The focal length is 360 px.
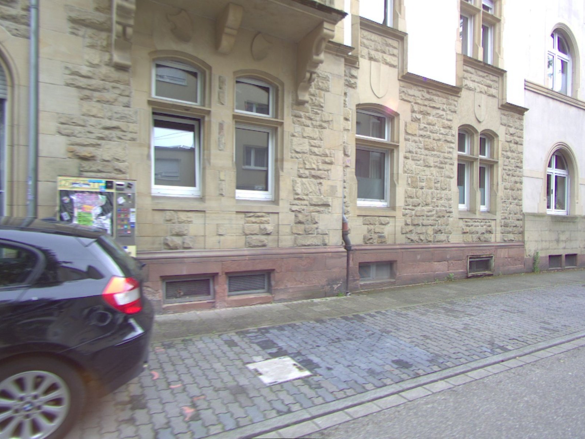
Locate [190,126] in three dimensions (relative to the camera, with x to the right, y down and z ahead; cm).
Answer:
(-170, -148, 599)

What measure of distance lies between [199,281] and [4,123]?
3289 mm

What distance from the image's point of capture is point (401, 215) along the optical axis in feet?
26.7

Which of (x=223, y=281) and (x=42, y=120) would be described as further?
(x=223, y=281)

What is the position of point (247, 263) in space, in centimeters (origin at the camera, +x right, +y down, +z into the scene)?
(-74, 70, 590)

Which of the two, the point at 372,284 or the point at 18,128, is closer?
the point at 18,128

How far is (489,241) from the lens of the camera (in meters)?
9.68

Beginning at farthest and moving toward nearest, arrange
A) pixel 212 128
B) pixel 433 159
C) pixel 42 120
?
pixel 433 159, pixel 212 128, pixel 42 120

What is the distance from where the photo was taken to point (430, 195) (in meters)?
8.59

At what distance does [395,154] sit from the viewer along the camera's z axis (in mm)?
8079

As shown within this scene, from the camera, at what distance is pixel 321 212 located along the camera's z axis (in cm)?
674

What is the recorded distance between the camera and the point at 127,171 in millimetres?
5011

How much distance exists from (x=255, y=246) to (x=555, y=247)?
34.5 feet

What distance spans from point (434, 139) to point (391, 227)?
2.44 m

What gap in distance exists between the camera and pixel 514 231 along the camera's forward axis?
410 inches

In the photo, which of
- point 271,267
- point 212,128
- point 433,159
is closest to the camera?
point 212,128

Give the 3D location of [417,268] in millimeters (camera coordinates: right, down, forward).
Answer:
(2902, 1099, 8379)

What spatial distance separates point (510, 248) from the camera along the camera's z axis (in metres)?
10.2

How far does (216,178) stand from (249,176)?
347 centimetres

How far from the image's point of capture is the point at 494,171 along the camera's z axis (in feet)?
32.6

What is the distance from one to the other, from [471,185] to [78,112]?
887 cm

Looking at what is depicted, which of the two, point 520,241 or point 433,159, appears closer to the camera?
point 433,159

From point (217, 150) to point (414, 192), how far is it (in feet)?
15.9
